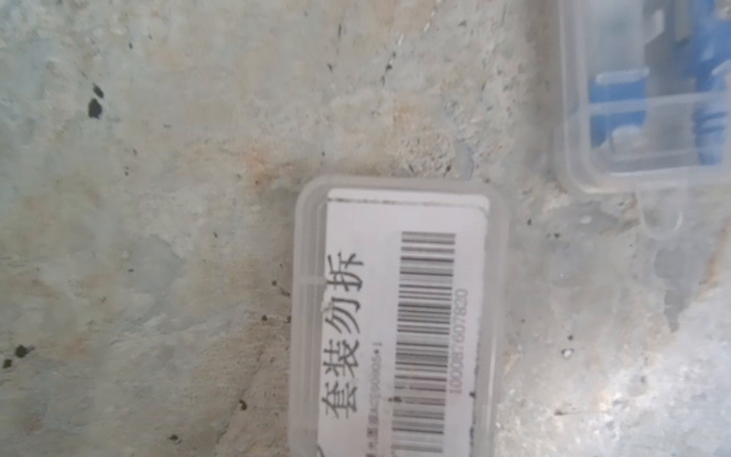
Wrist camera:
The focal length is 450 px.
Find the distance between the spot at (228, 84) and the camera. Measure in mm. Format: JSON -> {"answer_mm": 114}
distance from camera to the spot at (468, 107)? Measure in mm. Format: JSON -> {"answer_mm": 110}
Need depth of the spot at (606, 453) from the camera. Measure in mm. Format: JSON -> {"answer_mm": 100}
Estimate the distance between the camera and the spot at (237, 351). Measure in mm. Format: JSON -> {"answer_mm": 109}
What depth does the camera see the spot at (632, 448) at? Measure in mm. Format: JSON -> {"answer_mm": 99}
So how far away from us is the spot at (526, 231) in this picture? Measure in mm. Format: JSON -> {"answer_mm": 106}
